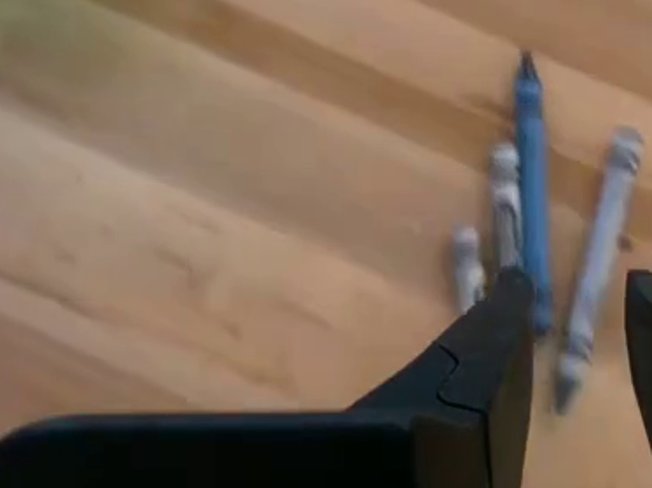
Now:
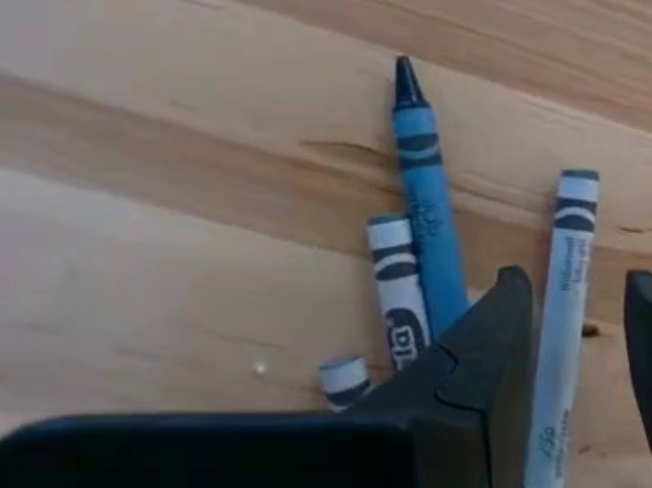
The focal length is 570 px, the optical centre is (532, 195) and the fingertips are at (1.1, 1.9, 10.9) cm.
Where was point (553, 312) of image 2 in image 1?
[602, 223]
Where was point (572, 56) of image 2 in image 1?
[636, 63]
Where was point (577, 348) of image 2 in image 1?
[614, 248]
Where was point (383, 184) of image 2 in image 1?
[502, 126]
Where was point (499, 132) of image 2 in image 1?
[582, 105]
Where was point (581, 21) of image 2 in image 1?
[643, 40]
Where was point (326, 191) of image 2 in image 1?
[467, 126]
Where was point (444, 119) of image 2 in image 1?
[548, 93]
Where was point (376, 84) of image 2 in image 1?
[508, 66]
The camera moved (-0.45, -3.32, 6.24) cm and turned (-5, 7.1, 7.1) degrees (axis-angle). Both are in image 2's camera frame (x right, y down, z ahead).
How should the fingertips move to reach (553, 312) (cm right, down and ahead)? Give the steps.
Match in image 1: (602, 223)
Lens distortion: small
With the camera's turn undone = (602, 223) rotated by (5, -7.1, -7.1) degrees = (531, 169)
Disparity in y = 169 - 312 = -143 px
Pixels from centre = 169 - 195 = -26 px
Depth = (focal length * move down - pixels from centre * move ahead) / disparity = (570 * (-3.32) - (-26) * 6.24) / (-143) = (-1892.4 - (-162.24)) / (-143) = -1730.16 / (-143) = 12.1 cm
Right of the camera = (x - centre x) * depth / focal length = (553 - 532) * 12.1 / 570 = 0.4 cm
Down from the camera = (y - centre y) * depth / focal length = (312 - 195) * 12.1 / 570 = 2.5 cm
From the fingertips = (right, down, depth) - fingertips = (0.4, 2.5, 12.1) - (1.1, 1.9, 10.9) = (-0.7, 0.6, 1.2) cm
Between the fingers? maybe
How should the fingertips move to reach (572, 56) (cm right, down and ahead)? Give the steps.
Match in image 1: (636, 63)
Lens distortion: small
With the camera's turn undone = (636, 63) rotated by (5, -7.1, -7.1) degrees = (546, 4)
Disparity in y = 4 - 56 = -52 px
Pixels from centre = 4 - 195 = -191 px
Depth = (focal length * move down - pixels from centre * move ahead) / disparity = (570 * (-3.32) - (-191) * 6.24) / (-52) = (-1892.4 - (-1191.84)) / (-52) = -700.56 / (-52) = 13.5 cm
Right of the camera = (x - centre x) * depth / focal length = (572 - 532) * 13.5 / 570 = 0.9 cm
Down from the camera = (y - centre y) * depth / focal length = (56 - 195) * 13.5 / 570 = -3.3 cm
From the fingertips = (right, down, depth) - fingertips = (0.9, -3.3, 13.5) - (1.1, 1.9, 10.9) = (-0.2, -5.2, 2.6) cm
Between the fingers? no
